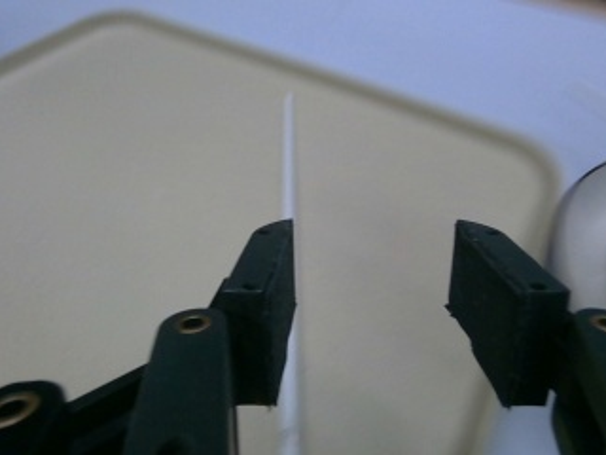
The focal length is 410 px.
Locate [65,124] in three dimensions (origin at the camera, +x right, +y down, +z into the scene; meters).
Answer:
(-0.150, -0.066, 0.274)

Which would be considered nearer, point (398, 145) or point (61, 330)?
point (61, 330)

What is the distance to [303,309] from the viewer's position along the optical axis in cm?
18.0

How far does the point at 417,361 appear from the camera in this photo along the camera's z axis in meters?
0.16

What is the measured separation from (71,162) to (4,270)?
7.5 centimetres

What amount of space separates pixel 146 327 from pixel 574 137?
264 millimetres

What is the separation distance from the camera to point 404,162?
0.23 metres

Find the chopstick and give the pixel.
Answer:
(288, 179)

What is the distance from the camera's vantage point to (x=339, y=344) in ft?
0.55

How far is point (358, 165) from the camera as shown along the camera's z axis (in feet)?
0.77

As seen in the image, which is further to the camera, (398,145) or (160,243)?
(398,145)

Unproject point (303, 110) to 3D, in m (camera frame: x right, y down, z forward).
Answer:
(0.001, -0.076, 0.271)

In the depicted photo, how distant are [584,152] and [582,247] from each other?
108 mm

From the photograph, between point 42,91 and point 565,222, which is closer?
point 565,222

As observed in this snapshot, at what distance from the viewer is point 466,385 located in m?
0.15

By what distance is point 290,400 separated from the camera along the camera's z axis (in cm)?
15.7

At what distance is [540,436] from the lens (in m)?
0.14

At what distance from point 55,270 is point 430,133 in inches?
8.48
